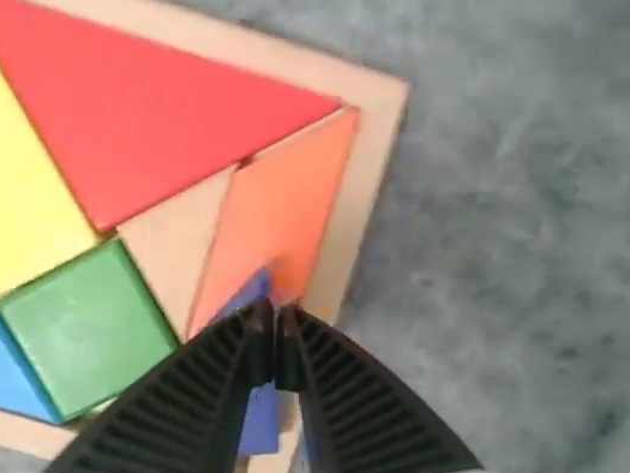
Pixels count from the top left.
1. What is the Euclidean distance between the point at column 577, row 39 and the point at column 223, row 36?
[A] 22 mm
[B] 11 mm
[C] 45 mm
[D] 90 mm
[D]
2. For this image, is the camera closer to the point at column 100, row 441 or not, when compared with the point at column 577, row 39?
[A] No
[B] Yes
[B]
3. Depth comparison between the point at column 34, row 433 and the point at column 424, row 462: which is farther?
[A] the point at column 424, row 462
[B] the point at column 34, row 433
[B]
4. How far from the camera would you say the point at column 209, row 329 is?
[A] 398 mm
[B] 112 mm
[C] 59 mm
[D] 211 mm
[B]
5. Work out how far the point at column 373, row 39 is from the camera's viewpoint.
[A] 218 mm
[B] 57 mm
[C] 140 mm
[D] 90 mm
[C]
6. How far away does the point at column 223, row 36 sit from the point where this was shot?
[A] 130 mm
[B] 260 mm
[C] 65 mm
[A]
7. how far is the point at column 209, row 329 from the point at column 100, row 441 in real life
[A] 19 mm
[B] 58 mm
[C] 11 mm
[D] 33 mm
[D]
8. I'd like to know the distance between the point at column 373, row 39 and the point at column 34, row 433.
[A] 32 mm
[B] 135 mm
[C] 66 mm
[D] 16 mm
[B]
